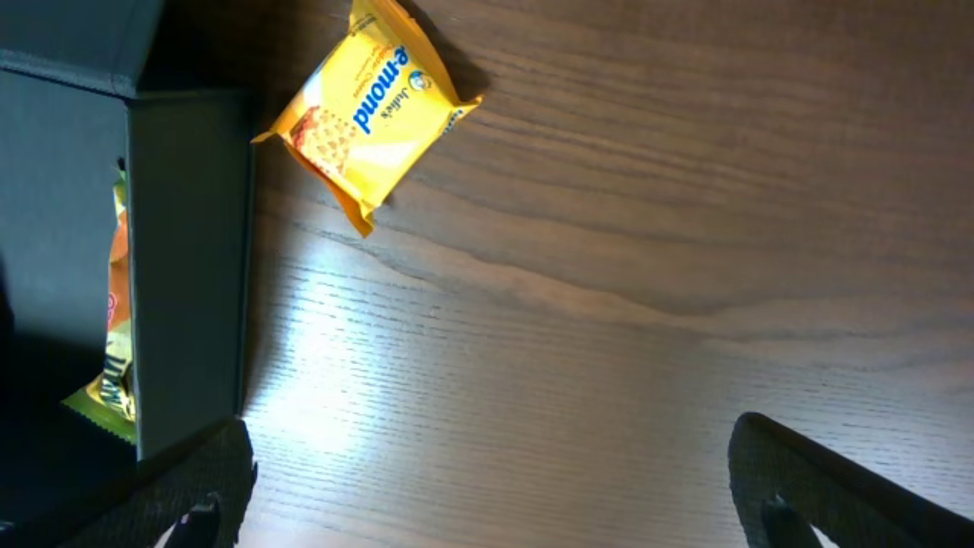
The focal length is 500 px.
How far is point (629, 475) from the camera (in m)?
0.286
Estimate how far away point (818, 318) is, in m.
0.249
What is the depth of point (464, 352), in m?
0.255
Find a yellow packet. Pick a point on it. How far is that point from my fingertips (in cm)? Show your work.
Where the fingertips would meet: pixel (481, 453), depth: about 9.5 cm
Yellow packet: pixel (376, 104), depth: about 18.7 cm
Ahead = object depth - fingertip depth = 18.7 - 9.5 = 9.2 cm
Right of the fingertips: about -4.0 cm
Down from the fingertips: about -9.8 cm
Total distance = sqrt(ahead^2 + right^2 + down^2) = sqrt(9.2^2 + (-4.0)^2 + (-9.8)^2) = 14.0 cm
